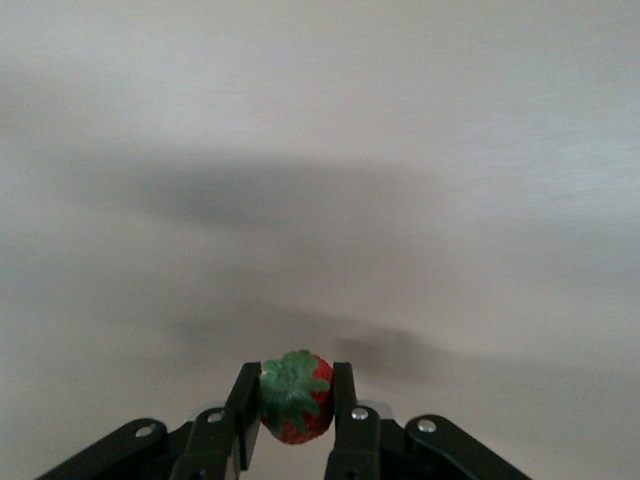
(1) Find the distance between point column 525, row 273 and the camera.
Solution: about 173 mm
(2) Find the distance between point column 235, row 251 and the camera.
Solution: about 205 mm
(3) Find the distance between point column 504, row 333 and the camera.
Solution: about 180 mm
